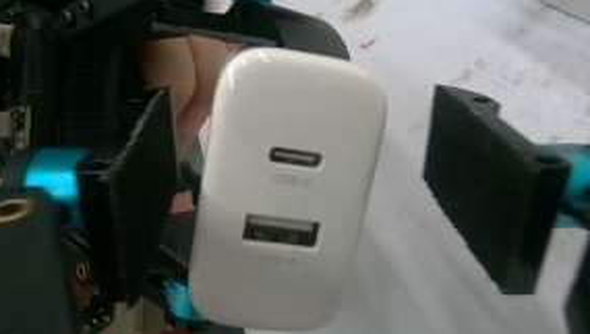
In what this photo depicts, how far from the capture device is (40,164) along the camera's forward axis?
0.249 ft

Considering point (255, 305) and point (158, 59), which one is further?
point (158, 59)

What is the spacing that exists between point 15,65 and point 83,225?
0.094 metres

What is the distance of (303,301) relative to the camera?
7.7 centimetres

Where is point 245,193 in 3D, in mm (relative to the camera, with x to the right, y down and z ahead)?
(-8, 4, 72)

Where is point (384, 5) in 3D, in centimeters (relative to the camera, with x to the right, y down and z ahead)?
(6.4, -11.6, 32.3)

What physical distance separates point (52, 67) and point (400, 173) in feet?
0.494

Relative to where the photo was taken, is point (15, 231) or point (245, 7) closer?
point (15, 231)

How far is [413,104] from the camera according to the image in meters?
0.237

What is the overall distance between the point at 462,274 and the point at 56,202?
13.8 centimetres

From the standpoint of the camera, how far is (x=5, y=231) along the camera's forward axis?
0.200ft

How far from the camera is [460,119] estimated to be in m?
0.095

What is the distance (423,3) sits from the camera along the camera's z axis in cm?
29.1

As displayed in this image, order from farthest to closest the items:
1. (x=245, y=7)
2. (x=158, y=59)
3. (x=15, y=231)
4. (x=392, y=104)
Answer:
(x=392, y=104)
(x=158, y=59)
(x=245, y=7)
(x=15, y=231)

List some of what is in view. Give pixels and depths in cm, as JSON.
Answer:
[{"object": "charger", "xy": [290, 198], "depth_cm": 7.3}]

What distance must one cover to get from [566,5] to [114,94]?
196mm

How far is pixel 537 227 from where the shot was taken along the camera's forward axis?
7.7 centimetres

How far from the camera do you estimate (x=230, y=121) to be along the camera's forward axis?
69 mm
